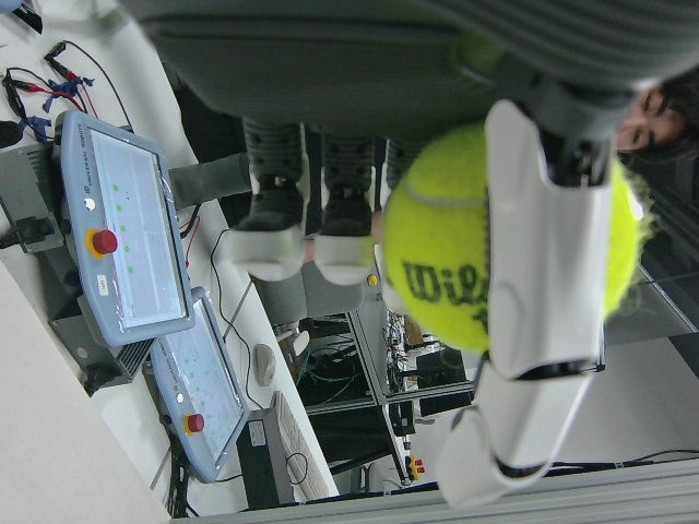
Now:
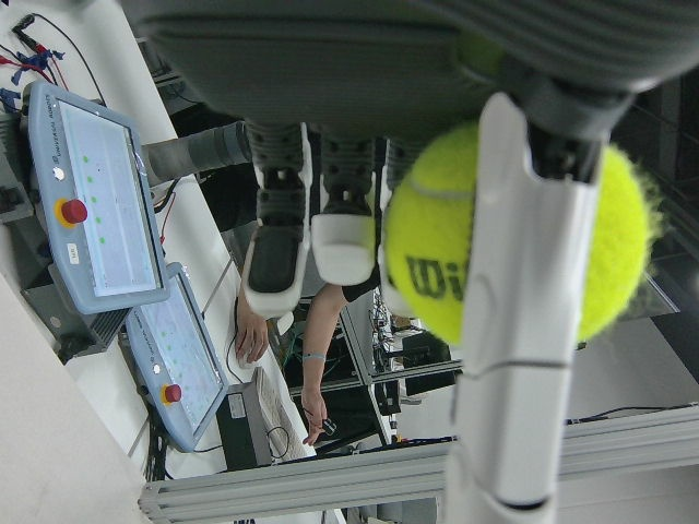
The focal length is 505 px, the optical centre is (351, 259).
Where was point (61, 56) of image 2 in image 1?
[91, 82]
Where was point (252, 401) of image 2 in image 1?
[273, 427]
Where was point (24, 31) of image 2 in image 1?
[56, 58]
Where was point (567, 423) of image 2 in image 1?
[610, 467]
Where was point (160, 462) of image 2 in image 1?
[181, 493]
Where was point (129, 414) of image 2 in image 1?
[151, 444]
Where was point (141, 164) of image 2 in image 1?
[168, 190]
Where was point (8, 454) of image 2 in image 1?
[36, 496]
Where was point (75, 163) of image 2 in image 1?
[106, 192]
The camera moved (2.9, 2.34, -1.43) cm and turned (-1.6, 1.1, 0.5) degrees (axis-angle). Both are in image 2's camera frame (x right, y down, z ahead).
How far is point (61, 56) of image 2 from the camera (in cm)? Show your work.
Match in image 1: (91, 82)
Lens distortion: small
Corrected for the turn = (91, 82) rotated by (1.6, -1.1, -0.5) degrees = (74, 66)
Disparity in x = 74 - 61 = 13 px
Pixels from centre = 74 - 351 = -277 px
Depth = (focal length × move right - pixels from centre × move ahead) / disparity = (505 × 2.9 - (-277) × (-1.43)) / 13 = (1464.5 - 396.11) / 13 = 1068.39 / 13 = 82.2 cm
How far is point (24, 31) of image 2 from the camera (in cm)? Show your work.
Match in image 1: (56, 58)
Lens distortion: small
Corrected for the turn = (56, 58) rotated by (1.6, -1.1, -0.5) degrees = (37, 42)
Disparity in x = 37 - 24 = 13 px
Pixels from centre = 37 - 351 = -314 px
Depth = (focal length × move right - pixels from centre × move ahead) / disparity = (505 × 2.9 - (-314) × (-1.43)) / 13 = (1464.5 - 449.02) / 13 = 1015.48 / 13 = 78.1 cm
